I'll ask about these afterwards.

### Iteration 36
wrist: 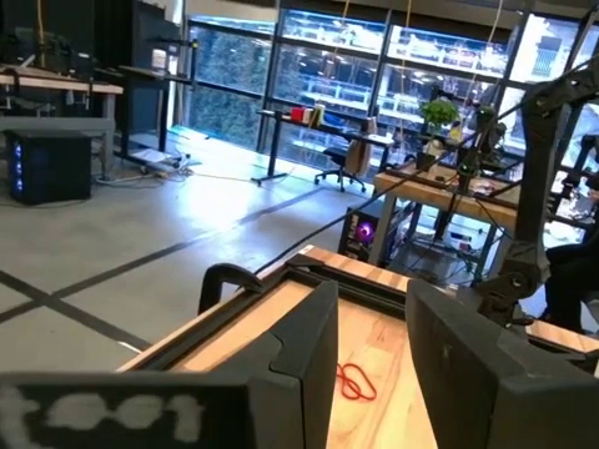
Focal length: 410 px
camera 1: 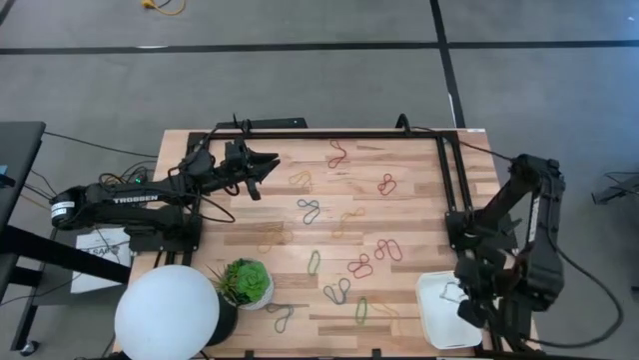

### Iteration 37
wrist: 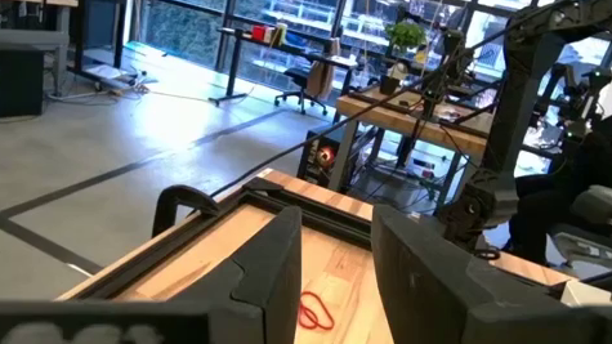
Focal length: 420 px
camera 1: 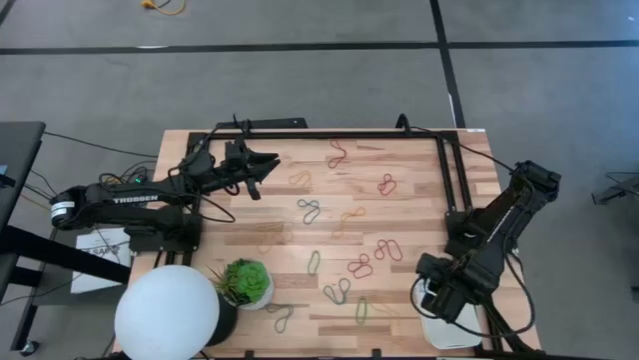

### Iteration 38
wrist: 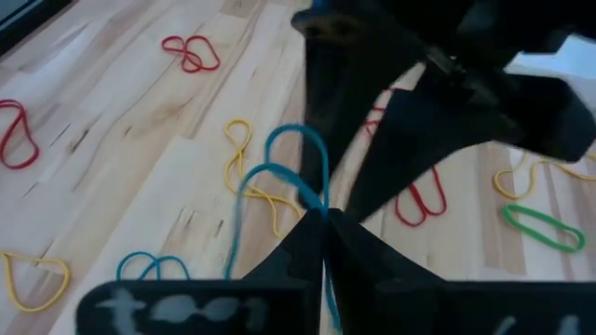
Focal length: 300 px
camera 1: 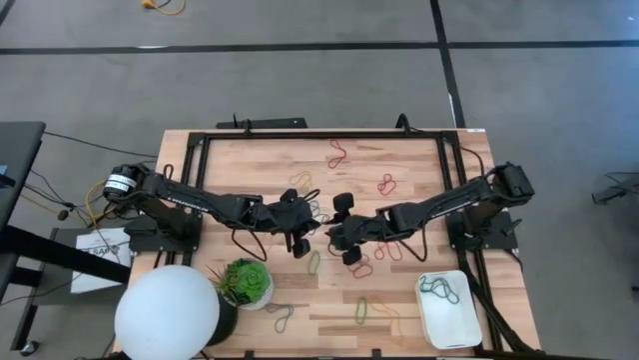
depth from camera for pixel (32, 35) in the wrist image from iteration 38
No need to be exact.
0.4 m
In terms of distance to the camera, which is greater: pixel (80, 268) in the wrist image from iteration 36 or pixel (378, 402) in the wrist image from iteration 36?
pixel (80, 268) in the wrist image from iteration 36
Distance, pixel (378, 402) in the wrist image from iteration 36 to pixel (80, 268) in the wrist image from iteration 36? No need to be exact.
2.3 m
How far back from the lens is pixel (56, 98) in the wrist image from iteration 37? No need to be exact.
3.7 m
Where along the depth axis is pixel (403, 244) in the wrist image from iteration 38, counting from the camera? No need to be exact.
0.3 m
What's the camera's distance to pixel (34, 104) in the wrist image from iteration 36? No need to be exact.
3.4 m
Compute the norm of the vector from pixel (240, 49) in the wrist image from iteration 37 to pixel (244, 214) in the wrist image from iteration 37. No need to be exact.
4.6 m
